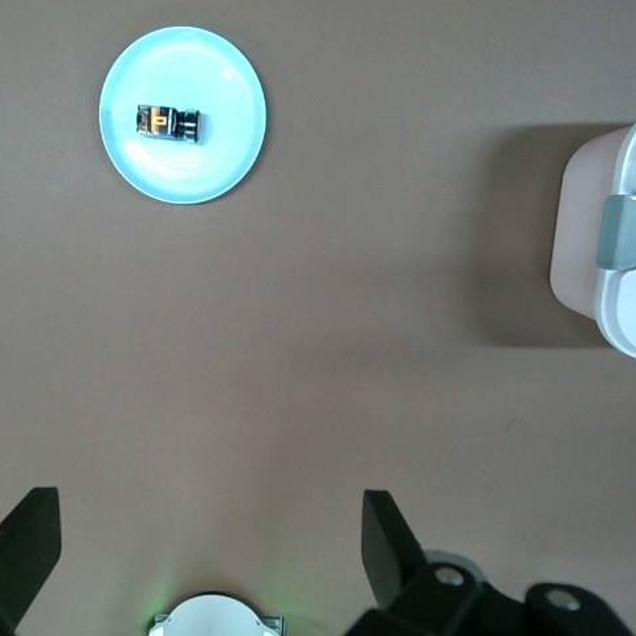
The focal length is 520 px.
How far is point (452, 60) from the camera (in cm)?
55.6
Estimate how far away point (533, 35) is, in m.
0.547
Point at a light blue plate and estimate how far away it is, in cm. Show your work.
Position in the image: (179, 66)
Opposite edges: (182, 27), (182, 203)
Size in the image = 203 - 27 = 176 px
Physical size ~ 18.5 cm
Distance from the camera = focal length * physical size / size in the image = 520 * 18.5 / 176 = 54.7 cm
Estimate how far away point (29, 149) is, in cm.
59.4
